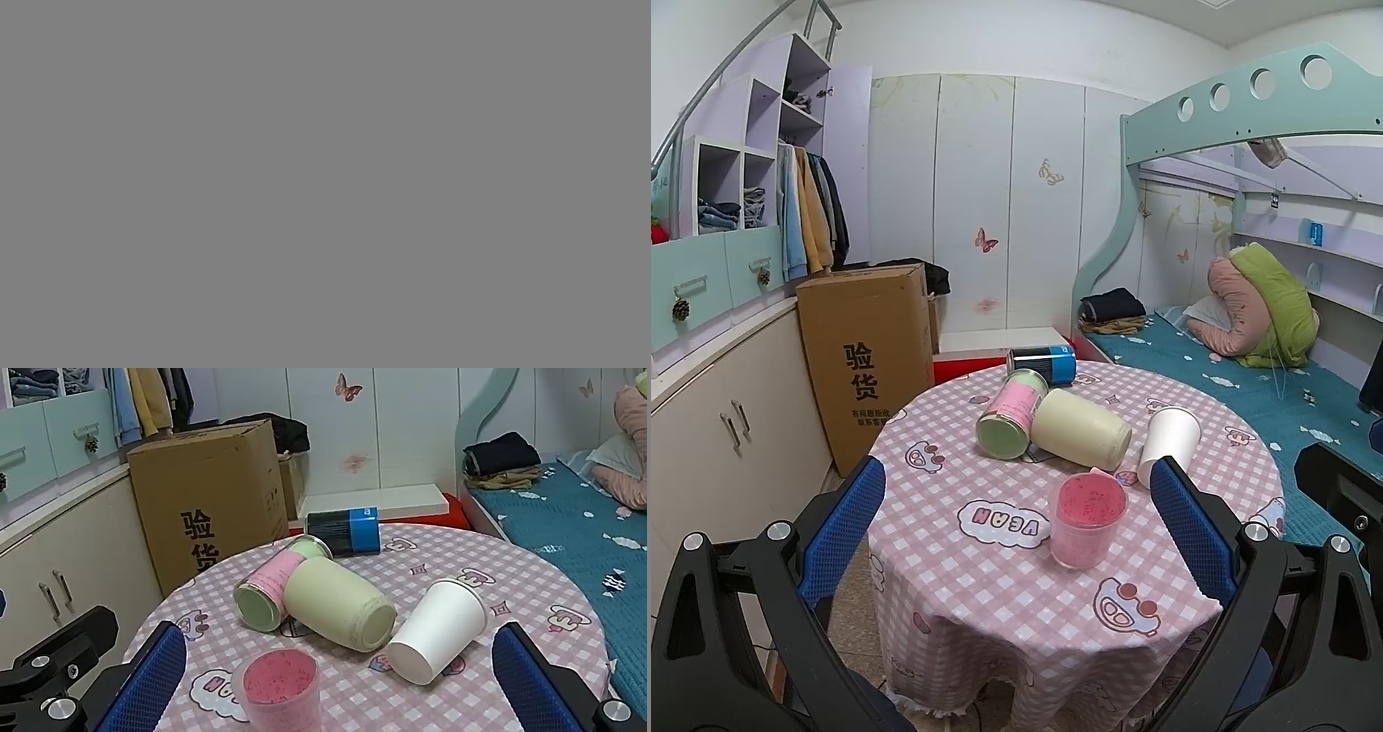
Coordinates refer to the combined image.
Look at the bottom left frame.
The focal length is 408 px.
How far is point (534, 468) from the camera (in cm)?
160.5
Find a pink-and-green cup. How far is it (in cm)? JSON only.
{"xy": [274, 591], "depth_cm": 43.7}
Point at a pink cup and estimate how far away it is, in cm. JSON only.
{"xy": [282, 701], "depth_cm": 26.4}
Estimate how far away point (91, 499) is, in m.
1.034
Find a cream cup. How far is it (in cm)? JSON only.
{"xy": [340, 604], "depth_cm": 39.0}
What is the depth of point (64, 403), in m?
1.017
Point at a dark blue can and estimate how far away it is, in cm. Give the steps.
Pixel: (344, 532)
Edges: (341, 510), (345, 557)
Size in the image = sqrt((345 - 341)**2 + (557 - 510)**2) = 47 px
Actual size ~ 7.1 cm
Depth = focal length * actual size / size in the image = 408 * 7.1 / 47 = 61.6 cm
